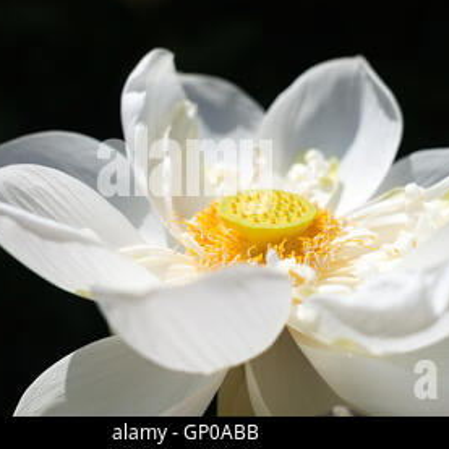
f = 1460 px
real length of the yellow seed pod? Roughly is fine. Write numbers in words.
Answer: Three centimetres
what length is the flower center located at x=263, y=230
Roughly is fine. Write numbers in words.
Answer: Five centimetres
